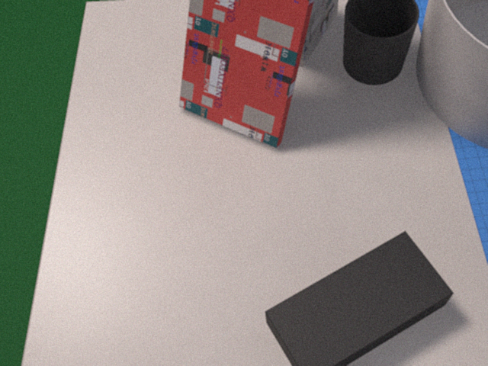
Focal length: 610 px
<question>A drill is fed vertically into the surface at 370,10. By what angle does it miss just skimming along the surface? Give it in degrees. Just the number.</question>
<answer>3</answer>
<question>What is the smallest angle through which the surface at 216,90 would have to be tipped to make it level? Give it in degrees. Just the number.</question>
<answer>64</answer>
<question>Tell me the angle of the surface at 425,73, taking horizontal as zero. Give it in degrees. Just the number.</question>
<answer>87</answer>
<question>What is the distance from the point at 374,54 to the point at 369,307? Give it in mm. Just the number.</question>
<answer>222</answer>
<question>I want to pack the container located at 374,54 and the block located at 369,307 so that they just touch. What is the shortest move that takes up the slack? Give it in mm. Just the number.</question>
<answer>161</answer>
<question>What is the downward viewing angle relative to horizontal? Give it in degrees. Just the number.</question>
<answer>61</answer>
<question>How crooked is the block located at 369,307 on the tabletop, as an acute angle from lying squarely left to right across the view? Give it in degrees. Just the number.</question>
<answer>29</answer>
